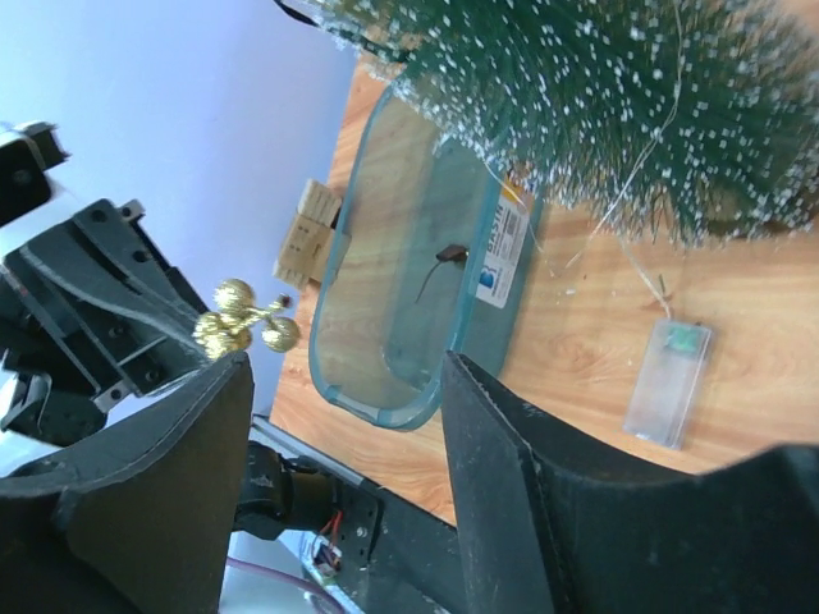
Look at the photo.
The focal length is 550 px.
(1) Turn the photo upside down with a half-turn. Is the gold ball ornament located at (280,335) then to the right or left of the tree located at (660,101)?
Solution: right
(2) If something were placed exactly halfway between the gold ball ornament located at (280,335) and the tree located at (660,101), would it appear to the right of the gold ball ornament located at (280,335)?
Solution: yes
